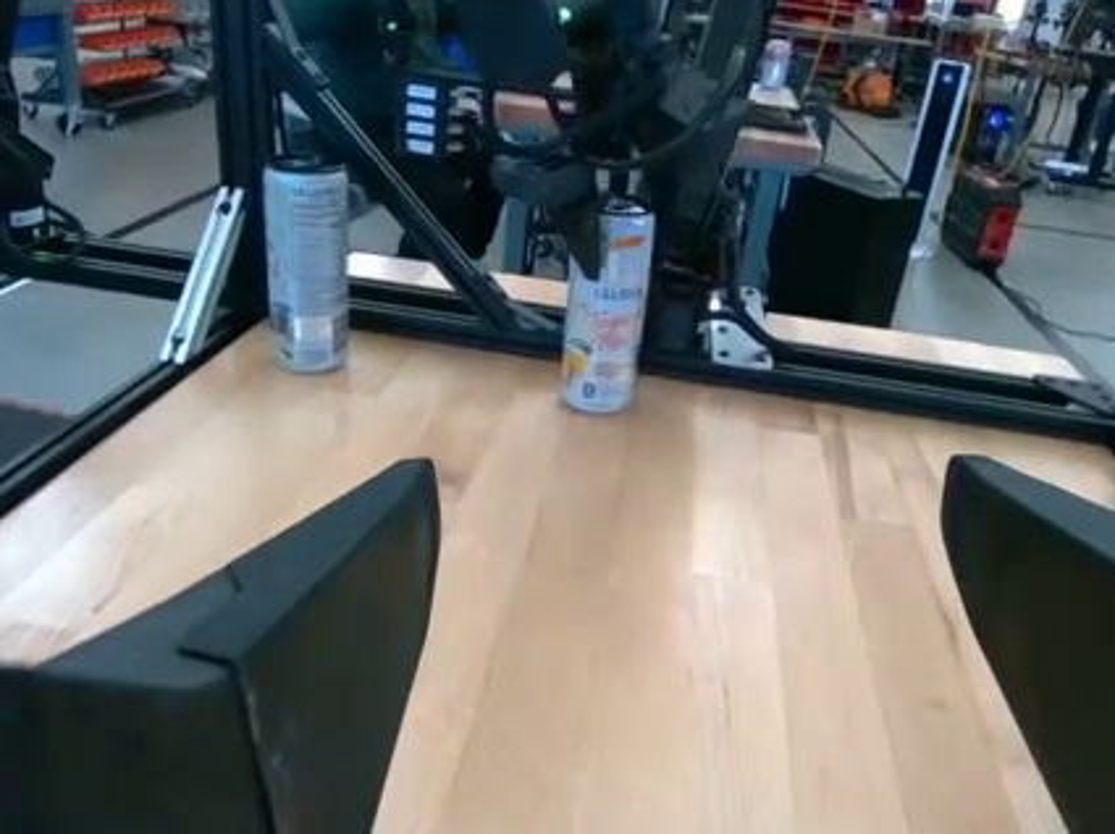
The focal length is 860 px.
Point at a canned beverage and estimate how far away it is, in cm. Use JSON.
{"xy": [612, 297], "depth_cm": 60.2}
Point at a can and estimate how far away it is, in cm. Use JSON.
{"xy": [308, 187], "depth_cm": 58.8}
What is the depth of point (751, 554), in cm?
50.8
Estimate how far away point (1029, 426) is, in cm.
69.7
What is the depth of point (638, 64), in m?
0.494
